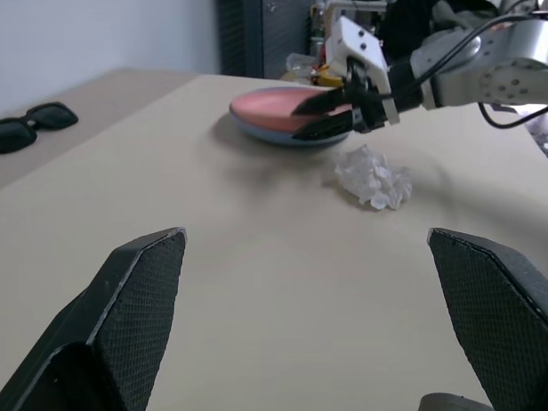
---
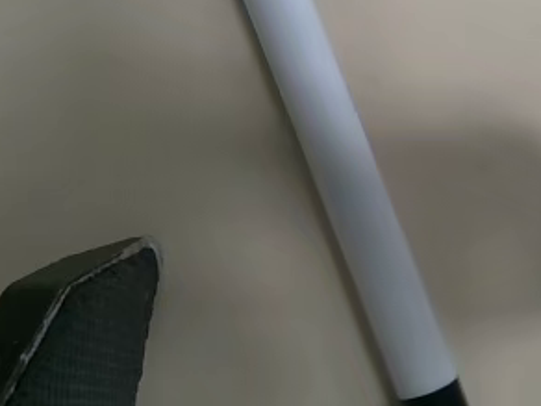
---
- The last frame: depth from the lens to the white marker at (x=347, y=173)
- Approx. 4.1 inches
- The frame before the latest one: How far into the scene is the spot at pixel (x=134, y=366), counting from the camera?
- Approx. 2.7 inches
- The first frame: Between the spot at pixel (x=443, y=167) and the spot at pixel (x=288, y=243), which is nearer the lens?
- The spot at pixel (x=288, y=243)
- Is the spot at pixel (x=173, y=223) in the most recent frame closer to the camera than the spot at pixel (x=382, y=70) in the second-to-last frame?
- Yes
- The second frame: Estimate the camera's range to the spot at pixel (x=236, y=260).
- Approx. 4.1 inches
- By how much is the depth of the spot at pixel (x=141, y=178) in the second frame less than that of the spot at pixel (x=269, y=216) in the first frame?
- 9.3 inches
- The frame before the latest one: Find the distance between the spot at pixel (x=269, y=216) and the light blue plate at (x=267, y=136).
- Approx. 5.7 inches
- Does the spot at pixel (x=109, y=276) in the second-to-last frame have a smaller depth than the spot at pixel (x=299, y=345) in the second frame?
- Yes
